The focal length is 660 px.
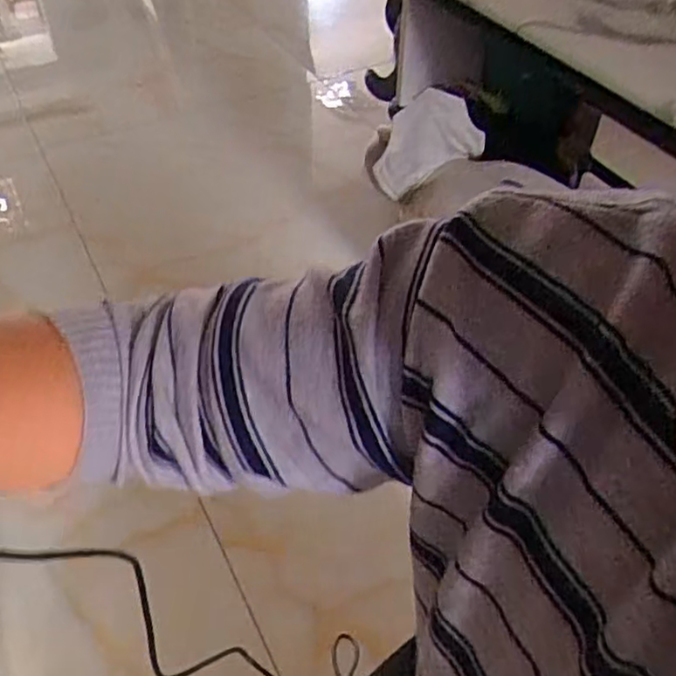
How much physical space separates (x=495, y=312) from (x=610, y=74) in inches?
40.27

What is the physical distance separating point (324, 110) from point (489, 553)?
7.395 feet

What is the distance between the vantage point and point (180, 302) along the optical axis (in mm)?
332

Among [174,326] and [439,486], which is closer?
[439,486]

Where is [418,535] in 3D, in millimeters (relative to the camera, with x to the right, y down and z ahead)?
(36, 87, 293)

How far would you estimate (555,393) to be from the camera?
0.23 m

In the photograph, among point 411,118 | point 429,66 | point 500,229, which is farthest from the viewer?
point 429,66

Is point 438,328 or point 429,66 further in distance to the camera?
point 429,66

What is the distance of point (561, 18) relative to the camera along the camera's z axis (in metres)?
1.12

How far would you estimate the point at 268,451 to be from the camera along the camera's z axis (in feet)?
0.98

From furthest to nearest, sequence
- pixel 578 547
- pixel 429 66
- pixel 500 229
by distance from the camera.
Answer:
pixel 429 66 > pixel 500 229 > pixel 578 547

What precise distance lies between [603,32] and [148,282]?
0.99 m

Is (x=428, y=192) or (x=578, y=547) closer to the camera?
(x=578, y=547)

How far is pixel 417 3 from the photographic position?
49.31 inches

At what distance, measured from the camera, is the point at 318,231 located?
152.9cm

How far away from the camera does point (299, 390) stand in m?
0.29

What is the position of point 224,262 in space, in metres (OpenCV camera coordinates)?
(-0.251, -0.168, 1.472)

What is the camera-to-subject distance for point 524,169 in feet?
3.98

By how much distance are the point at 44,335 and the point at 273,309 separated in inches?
4.09

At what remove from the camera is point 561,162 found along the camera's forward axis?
123.8 cm

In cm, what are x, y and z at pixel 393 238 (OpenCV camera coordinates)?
(2.4, -4.3, 28.6)

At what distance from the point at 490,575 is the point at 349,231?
1.37 metres

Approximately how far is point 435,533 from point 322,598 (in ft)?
2.25
